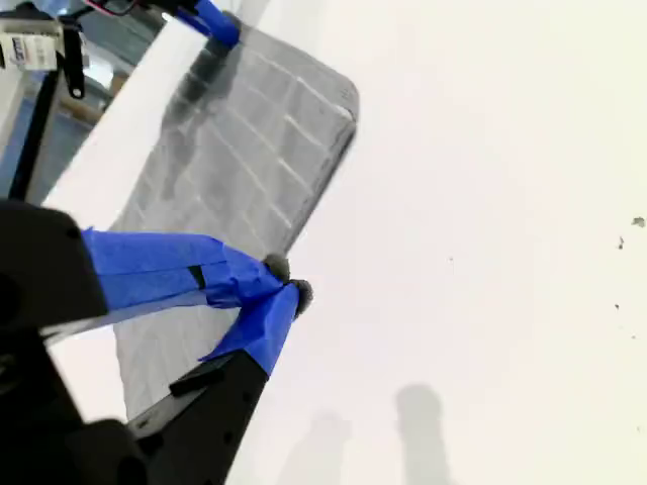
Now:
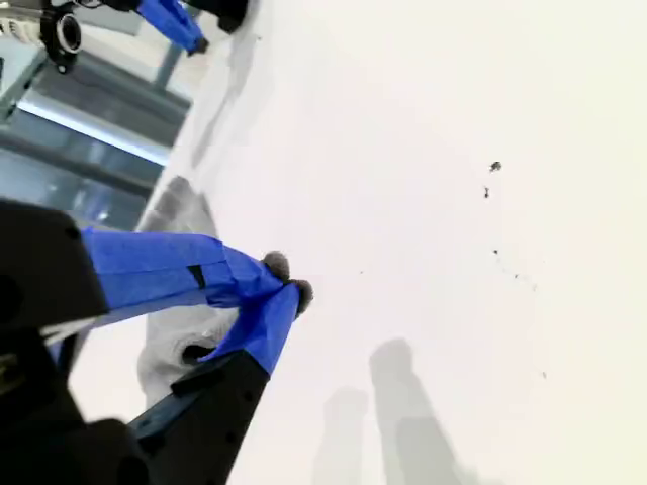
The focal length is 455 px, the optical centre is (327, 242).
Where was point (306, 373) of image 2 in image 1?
[373, 319]
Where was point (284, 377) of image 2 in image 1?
[345, 313]
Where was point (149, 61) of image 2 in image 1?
out of view
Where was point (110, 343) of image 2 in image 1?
[111, 198]
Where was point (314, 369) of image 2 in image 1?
[384, 319]
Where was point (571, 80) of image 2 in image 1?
out of view
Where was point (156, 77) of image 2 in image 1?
out of view
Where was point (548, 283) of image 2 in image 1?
out of view
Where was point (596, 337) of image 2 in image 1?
out of view
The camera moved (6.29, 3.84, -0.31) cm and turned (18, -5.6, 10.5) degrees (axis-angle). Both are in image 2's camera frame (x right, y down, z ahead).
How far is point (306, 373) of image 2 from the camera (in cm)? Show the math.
Match in image 1: (373, 319)
Lens distortion: small
Corrected for the turn = (373, 319) rotated by (-18, 5.6, -10.5) degrees = (456, 466)
Parallax in x = 456 - 306 = 150 px
Pixels from centre = 456 - 327 = 129 px
Depth = (focal length * move right - pixels from centre * move ahead) / parallax = (455 * 6.29 - 129 * (-0.31)) / 150 = (2861.95 - (-39.99)) / 150 = 2901.94 / 150 = 19.3 cm
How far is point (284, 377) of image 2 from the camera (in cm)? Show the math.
Match in image 1: (345, 313)
Lens distortion: small
Corrected for the turn = (345, 313) rotated by (-18, 5.6, -10.5) degrees = (423, 464)
Parallax in x = 423 - 284 = 139 px
Pixels from centre = 423 - 327 = 96 px
Depth = (focal length * move right - pixels from centre * move ahead) / parallax = (455 * 6.29 - 96 * (-0.31)) / 139 = (2861.95 - (-29.76)) / 139 = 2891.71 / 139 = 20.8 cm
